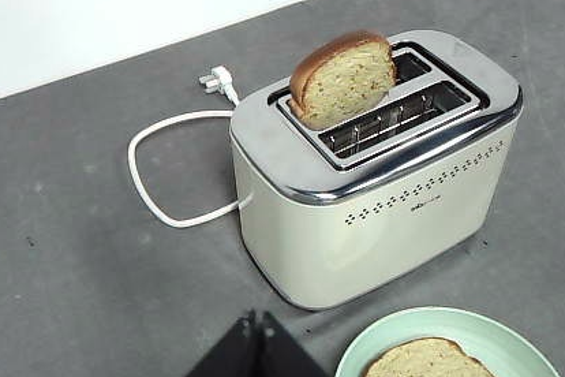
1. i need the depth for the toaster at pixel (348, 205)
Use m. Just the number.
0.485
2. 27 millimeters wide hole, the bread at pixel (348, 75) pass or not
no
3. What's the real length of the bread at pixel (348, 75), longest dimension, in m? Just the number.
0.100
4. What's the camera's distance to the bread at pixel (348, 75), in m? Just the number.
0.537
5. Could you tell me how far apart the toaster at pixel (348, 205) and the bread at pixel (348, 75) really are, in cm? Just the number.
12.4
